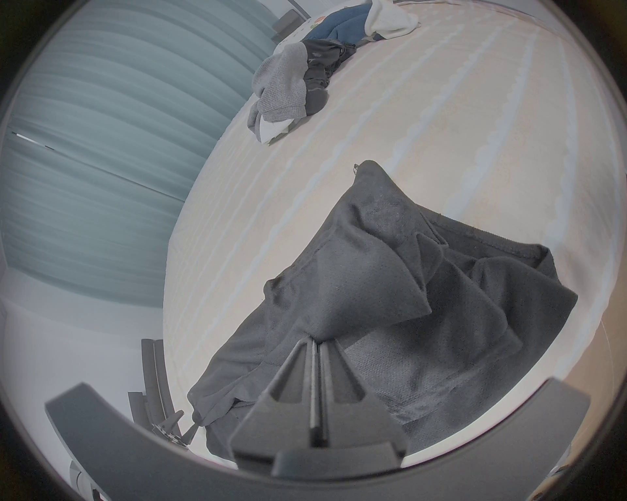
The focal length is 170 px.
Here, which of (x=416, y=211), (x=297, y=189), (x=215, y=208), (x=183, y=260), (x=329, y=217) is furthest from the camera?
(x=183, y=260)

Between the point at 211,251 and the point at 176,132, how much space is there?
126.9cm

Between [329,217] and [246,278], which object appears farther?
[246,278]

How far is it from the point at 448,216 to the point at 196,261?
22.45 inches

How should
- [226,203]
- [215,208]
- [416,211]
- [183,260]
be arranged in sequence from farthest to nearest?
[183,260] → [215,208] → [226,203] → [416,211]

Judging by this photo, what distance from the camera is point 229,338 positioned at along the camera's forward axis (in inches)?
9.09

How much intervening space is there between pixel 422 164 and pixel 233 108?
1.499 meters

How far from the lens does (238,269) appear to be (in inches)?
10.61

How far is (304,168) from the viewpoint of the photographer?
22.7 centimetres

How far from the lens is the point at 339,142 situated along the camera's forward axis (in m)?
0.198

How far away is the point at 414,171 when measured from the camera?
0.433 feet

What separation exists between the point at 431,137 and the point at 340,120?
13.9 centimetres

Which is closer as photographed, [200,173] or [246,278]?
[246,278]

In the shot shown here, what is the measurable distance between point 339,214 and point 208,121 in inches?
58.22

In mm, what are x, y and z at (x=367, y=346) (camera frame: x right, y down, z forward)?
(41, 72, 113)

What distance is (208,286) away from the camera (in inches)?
13.55

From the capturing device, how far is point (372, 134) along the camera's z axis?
0.170m

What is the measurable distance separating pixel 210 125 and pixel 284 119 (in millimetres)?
1254

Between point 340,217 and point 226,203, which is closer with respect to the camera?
point 340,217

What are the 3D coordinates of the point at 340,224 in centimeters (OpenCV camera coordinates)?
(2.4, -2.3, 14.8)

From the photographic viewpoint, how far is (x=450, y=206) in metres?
0.108

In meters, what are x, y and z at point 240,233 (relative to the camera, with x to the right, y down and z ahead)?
(-0.132, -0.031, 0.295)

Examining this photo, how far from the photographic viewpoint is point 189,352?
365mm
